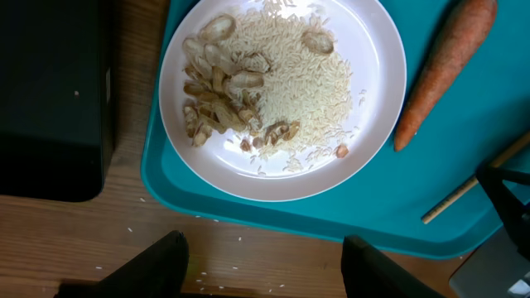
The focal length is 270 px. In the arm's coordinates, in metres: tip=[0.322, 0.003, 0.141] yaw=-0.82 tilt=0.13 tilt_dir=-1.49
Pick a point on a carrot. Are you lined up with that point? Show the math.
Carrot: at (460, 37)
Where the gripper would land: (247, 110)
Error right in the picture ≈ 0.149 m
Error up in the picture ≈ 0.051 m
Picture right, in the arm's axes = (cos(yaw), sin(yaw)) = (cos(-0.82), sin(-0.82)) = (0.682, -0.731)
Picture up, in the arm's axes = (-sin(yaw), cos(yaw)) = (0.731, 0.682)
Move = error right · picture right + error up · picture up = 0.149 · (0.682, -0.731) + 0.051 · (0.731, 0.682) = (0.139, -0.074) m
New position = tip + move = (0.322, 0.003) + (0.139, -0.074) = (0.461, -0.071) m
Distance to move = √(0.139² + (-0.074)²) = 0.157 m
Lined up (within 0.02 m)? 0.157 ≥ 0.02, so no
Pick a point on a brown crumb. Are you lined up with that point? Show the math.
Brown crumb: at (343, 150)
Where the gripper would land: (247, 110)
Error right in the picture ≈ 0.087 m
Error up in the picture ≈ -0.049 m
Picture right, in the arm's axes = (cos(yaw), sin(yaw)) = (cos(-0.82), sin(-0.82)) = (0.682, -0.731)
Picture up, in the arm's axes = (-sin(yaw), cos(yaw)) = (0.731, 0.682)
Move = error right · picture right + error up · picture up = 0.087 · (0.682, -0.731) + (-0.049) · (0.731, 0.682) = (0.024, -0.097) m
New position = tip + move = (0.322, 0.003) + (0.024, -0.097) = (0.346, -0.094) m
Distance to move = √(0.024² + (-0.097)²) = 0.100 m
Lined up (within 0.02 m)? 0.100 ≥ 0.02, so no
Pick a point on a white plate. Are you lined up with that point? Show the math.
White plate: at (361, 25)
Where the gripper would land: (247, 110)
Error right in the picture ≈ 0.083 m
Error up in the picture ≈ 0.057 m
Picture right, in the arm's axes = (cos(yaw), sin(yaw)) = (cos(-0.82), sin(-0.82)) = (0.682, -0.731)
Picture up, in the arm's axes = (-sin(yaw), cos(yaw)) = (0.731, 0.682)
Move = error right · picture right + error up · picture up = 0.083 · (0.682, -0.731) + 0.057 · (0.731, 0.682) = (0.098, -0.022) m
New position = tip + move = (0.322, 0.003) + (0.098, -0.022) = (0.420, -0.019) m
Distance to move = √(0.098² + (-0.022)²) = 0.100 m
Lined up (within 0.02 m)? 0.100 ≥ 0.02, so no
